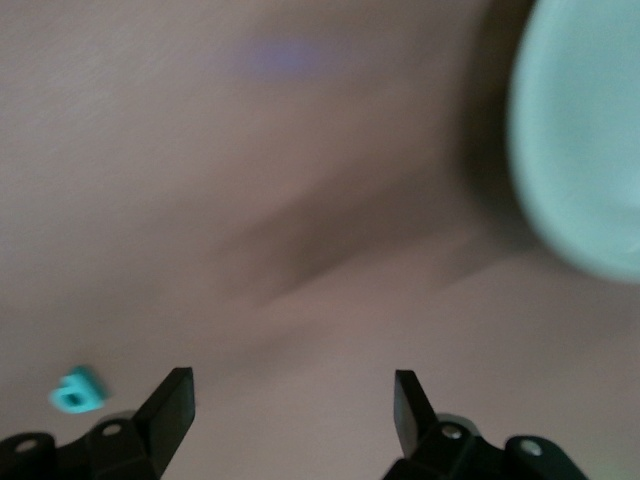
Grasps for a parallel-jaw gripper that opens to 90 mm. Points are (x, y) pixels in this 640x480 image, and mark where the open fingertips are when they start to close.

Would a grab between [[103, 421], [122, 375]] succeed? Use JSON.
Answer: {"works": false, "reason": "slips"}

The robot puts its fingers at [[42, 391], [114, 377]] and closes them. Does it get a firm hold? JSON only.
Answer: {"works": true}

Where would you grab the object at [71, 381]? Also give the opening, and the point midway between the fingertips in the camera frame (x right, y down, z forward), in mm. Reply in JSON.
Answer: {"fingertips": [[49, 396], [113, 380]], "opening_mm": 45, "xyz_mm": [-153, 93, 243]}

